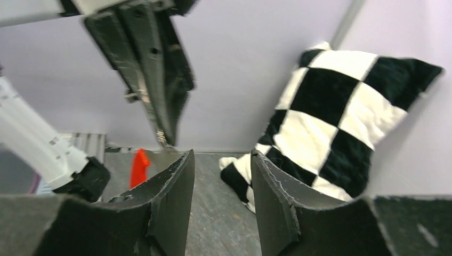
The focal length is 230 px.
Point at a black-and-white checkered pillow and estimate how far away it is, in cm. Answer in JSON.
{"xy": [353, 89], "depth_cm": 61.7}
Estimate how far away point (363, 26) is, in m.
0.77
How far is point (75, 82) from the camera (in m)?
0.62
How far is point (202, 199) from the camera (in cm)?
64.7
